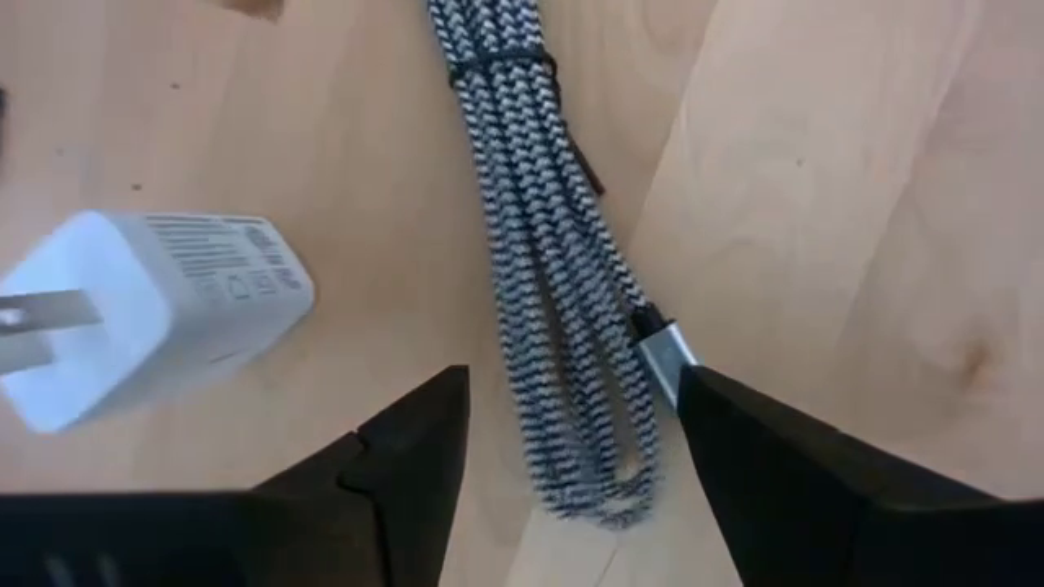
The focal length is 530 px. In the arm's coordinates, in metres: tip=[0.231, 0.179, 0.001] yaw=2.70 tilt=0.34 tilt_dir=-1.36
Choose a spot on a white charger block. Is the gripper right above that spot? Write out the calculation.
White charger block: at (155, 310)
Going straight down, the gripper lands at: (579, 380)
Error right in the picture ≈ -0.064 m
Error up in the picture ≈ 0.018 m
Picture right, in the arm's axes = (cos(yaw), sin(yaw)) = (cos(2.70), sin(2.70)) = (-0.904, 0.427)
Picture up, in the arm's axes = (-sin(yaw), cos(yaw)) = (-0.427, -0.904)
Move = error right × picture right + error up × picture up = -0.064 × (-0.904, 0.427) + 0.018 × (-0.427, -0.904) = (0.050, -0.044) m
Target = tip + move = (0.231, 0.179) + (0.050, -0.044) = (0.281, 0.135) m
Distance to move = √(0.050² + (-0.044)²) = 0.067 m
Lined up (within 0.02 m)? 0.067 ≥ 0.02, so no
